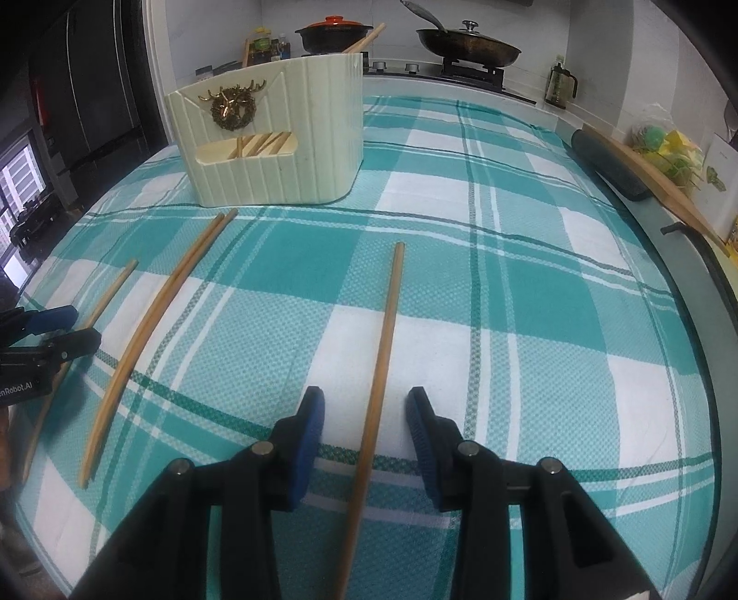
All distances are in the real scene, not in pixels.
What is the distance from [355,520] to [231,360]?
9.8 cm

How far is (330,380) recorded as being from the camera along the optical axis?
0.426 feet

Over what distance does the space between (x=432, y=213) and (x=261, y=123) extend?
0.15 m

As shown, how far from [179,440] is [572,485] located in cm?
16.0

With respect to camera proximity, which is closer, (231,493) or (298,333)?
(231,493)

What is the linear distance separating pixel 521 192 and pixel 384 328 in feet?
0.74

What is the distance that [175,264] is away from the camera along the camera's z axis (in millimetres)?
182

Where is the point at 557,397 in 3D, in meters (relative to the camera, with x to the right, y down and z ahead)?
(0.101, 0.041, 0.119)

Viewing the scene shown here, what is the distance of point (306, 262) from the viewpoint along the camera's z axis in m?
0.18

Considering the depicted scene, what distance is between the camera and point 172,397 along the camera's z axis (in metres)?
0.12

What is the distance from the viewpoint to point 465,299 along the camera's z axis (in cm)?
15.8

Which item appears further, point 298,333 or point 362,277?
point 362,277

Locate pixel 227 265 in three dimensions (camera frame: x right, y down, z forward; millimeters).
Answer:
(-94, -37, 176)

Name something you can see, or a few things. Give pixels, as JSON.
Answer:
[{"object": "dark roll", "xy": [608, 166]}, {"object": "cream ribbed utensil holder", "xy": [276, 138]}, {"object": "frying pan", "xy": [466, 44]}, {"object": "red-lidded pot", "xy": [332, 33]}]

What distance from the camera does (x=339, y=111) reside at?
161 mm

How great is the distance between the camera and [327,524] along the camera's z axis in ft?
0.30

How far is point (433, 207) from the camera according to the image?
215mm

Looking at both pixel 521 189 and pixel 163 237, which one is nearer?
pixel 163 237
